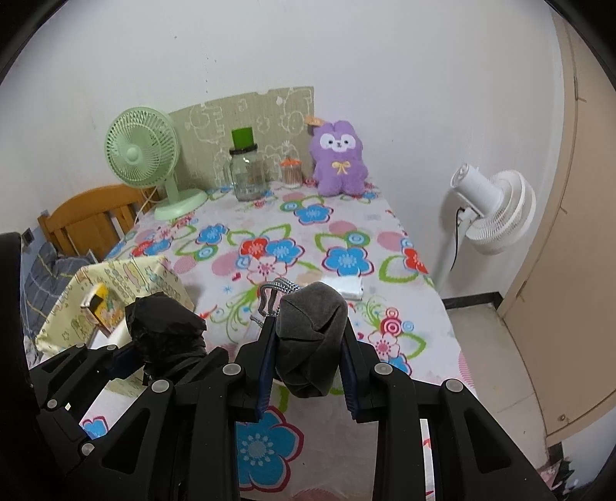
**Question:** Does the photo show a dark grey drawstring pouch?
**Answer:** yes

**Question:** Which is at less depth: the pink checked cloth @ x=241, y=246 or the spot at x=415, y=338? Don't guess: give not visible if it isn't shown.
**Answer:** not visible

